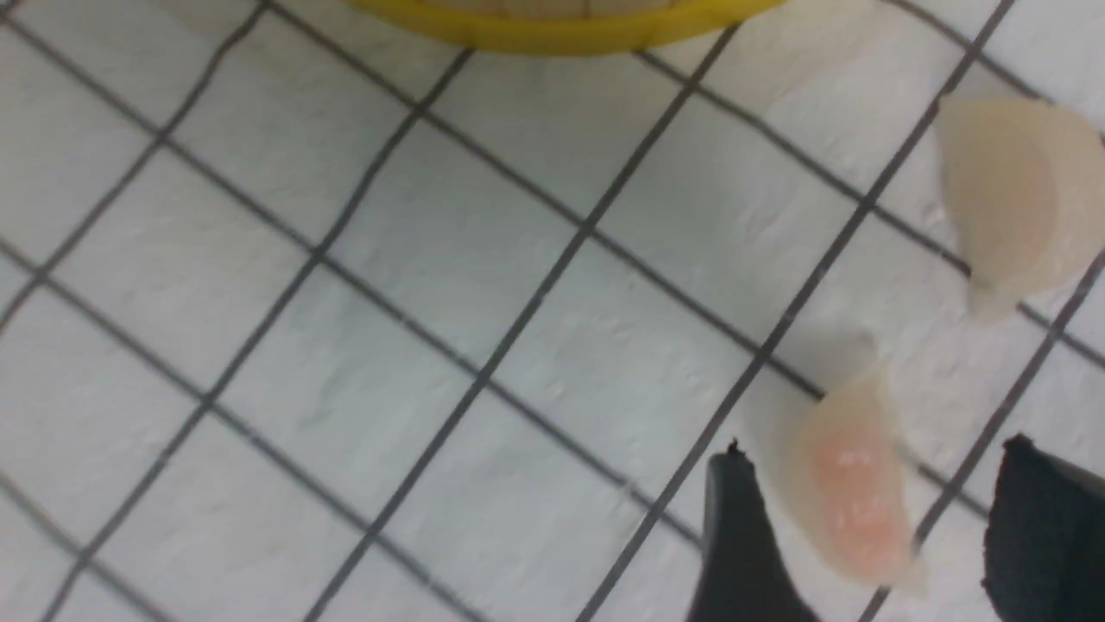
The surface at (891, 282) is 0 millimetres above the tabletop.
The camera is 172 millimetres above the tabletop.
